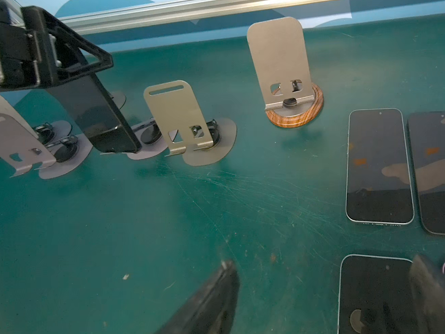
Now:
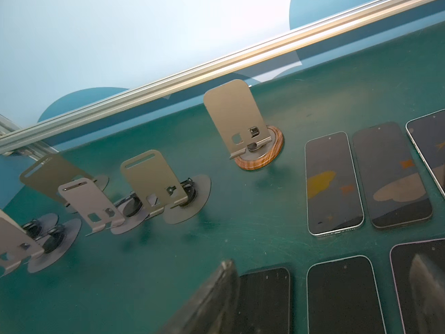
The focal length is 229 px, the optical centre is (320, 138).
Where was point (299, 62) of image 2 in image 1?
[349, 14]
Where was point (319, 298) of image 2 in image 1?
[352, 293]
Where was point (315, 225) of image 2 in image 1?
[352, 208]
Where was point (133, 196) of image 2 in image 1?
[153, 123]
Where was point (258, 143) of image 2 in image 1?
[298, 100]
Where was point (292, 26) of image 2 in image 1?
out of view
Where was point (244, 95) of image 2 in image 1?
[295, 39]
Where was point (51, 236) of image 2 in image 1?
[64, 145]
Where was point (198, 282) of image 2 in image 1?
[216, 237]
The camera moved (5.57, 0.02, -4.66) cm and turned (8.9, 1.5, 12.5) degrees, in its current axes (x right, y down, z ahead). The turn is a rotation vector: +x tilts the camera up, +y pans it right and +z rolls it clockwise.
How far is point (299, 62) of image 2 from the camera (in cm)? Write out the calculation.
In image 1: (349, 14)
Lens distortion: small, but non-square pixels can throw off triangulation
Depth by eye ≈ 55.9 cm
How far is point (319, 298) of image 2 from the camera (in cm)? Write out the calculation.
In image 1: (352, 293)
Lens distortion: small, but non-square pixels can throw off triangulation
Depth by eye ≈ 23.1 cm
